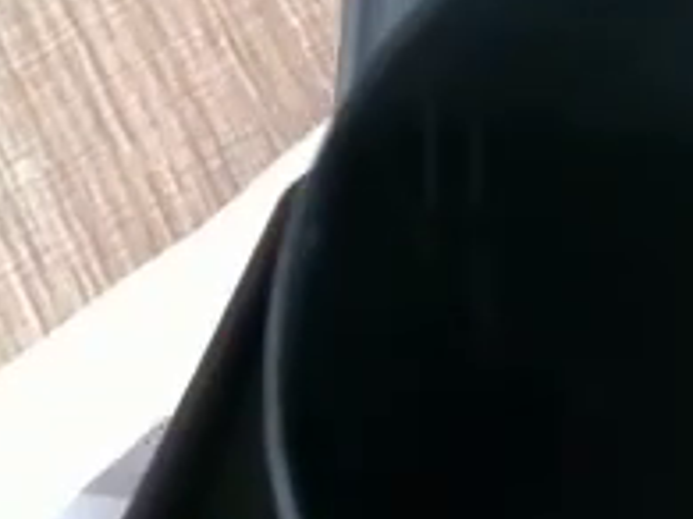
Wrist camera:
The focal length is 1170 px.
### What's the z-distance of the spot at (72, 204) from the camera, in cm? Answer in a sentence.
In camera coordinates, the spot at (72, 204) has a depth of 27.1 centimetres.

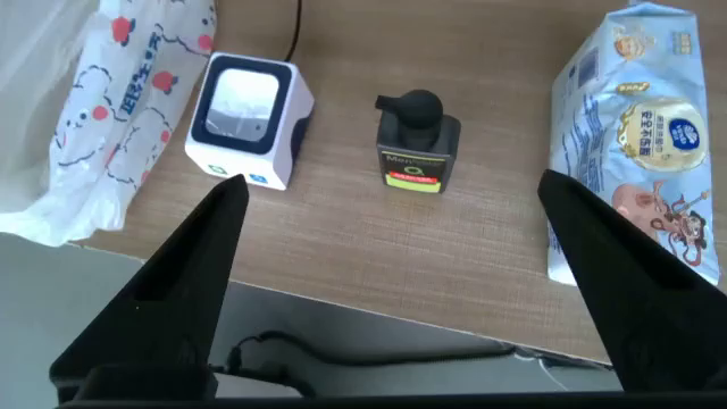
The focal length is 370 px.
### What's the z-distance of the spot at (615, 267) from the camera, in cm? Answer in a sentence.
In camera coordinates, the spot at (615, 267) has a depth of 8.5 centimetres.

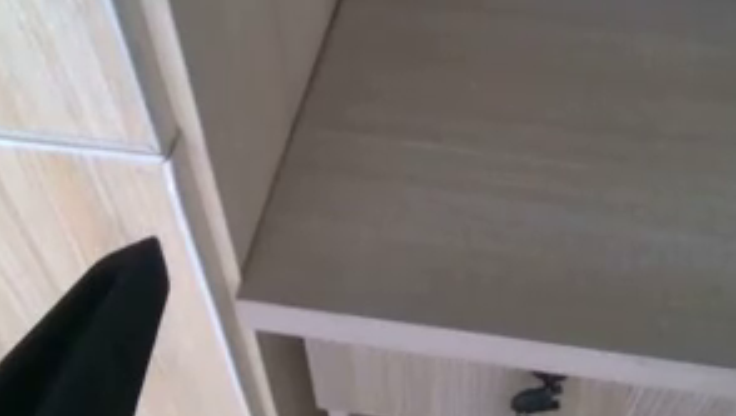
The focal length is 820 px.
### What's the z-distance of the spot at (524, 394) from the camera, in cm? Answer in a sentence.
In camera coordinates, the spot at (524, 394) has a depth of 45.6 centimetres.

